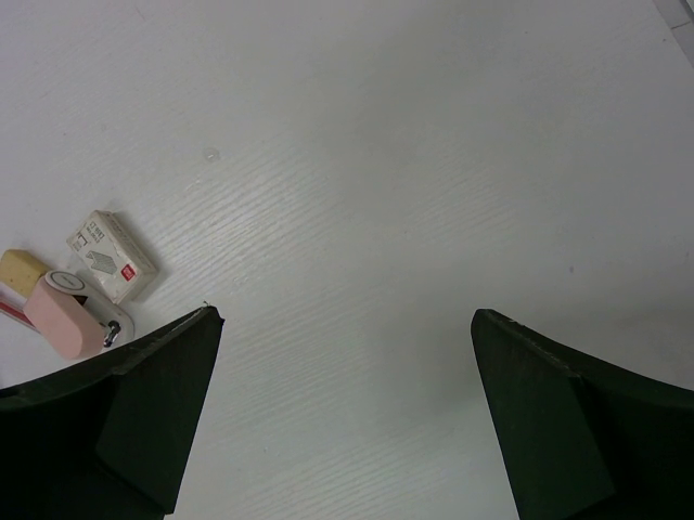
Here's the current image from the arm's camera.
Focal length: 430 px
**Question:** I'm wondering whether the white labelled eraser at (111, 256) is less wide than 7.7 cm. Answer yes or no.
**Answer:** Yes.

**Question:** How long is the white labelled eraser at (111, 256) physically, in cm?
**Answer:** 6

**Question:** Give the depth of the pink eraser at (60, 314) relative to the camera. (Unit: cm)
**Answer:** 25

